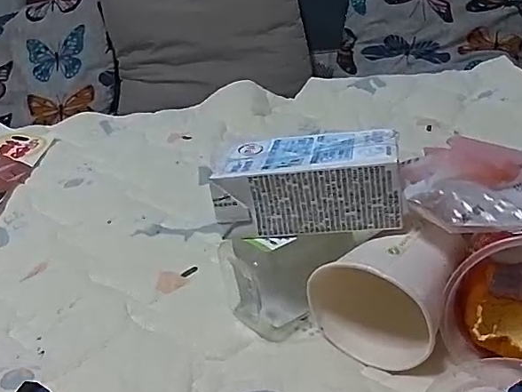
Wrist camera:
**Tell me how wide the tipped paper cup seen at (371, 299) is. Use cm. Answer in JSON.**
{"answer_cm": 7.1}

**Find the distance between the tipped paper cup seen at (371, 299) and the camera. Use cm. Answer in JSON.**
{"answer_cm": 29.0}

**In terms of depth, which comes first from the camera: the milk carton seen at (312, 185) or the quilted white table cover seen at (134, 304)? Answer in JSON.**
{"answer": "milk carton"}

